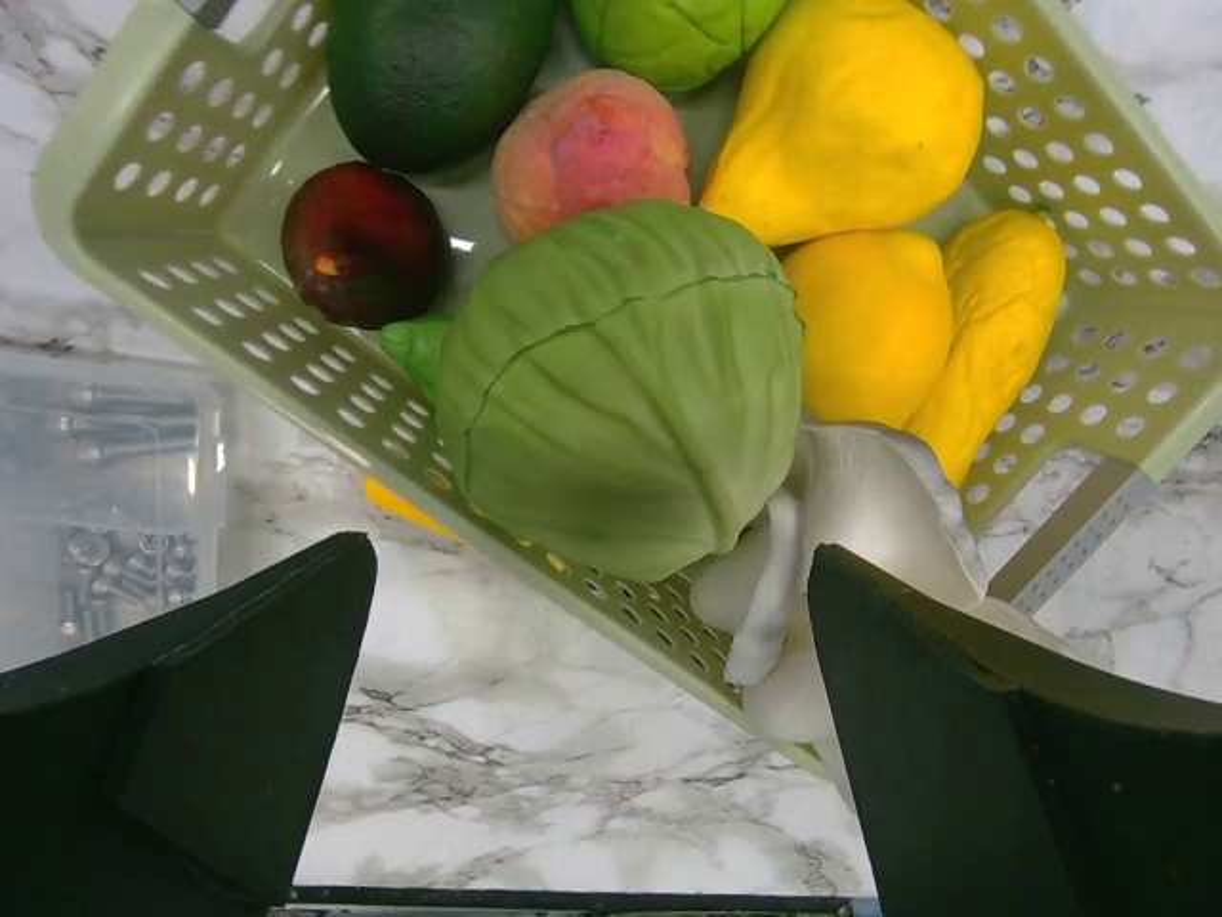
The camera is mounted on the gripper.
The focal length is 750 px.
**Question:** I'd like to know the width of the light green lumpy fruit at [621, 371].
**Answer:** 3.4 in

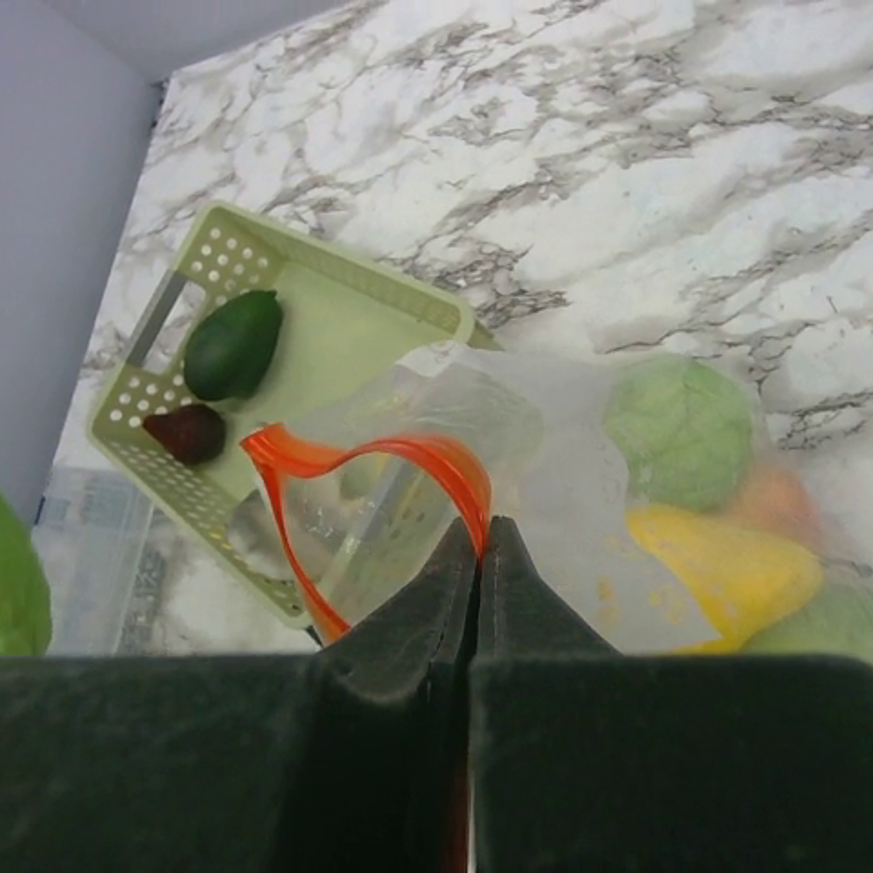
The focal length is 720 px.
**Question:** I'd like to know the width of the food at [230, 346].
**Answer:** 2.7 in

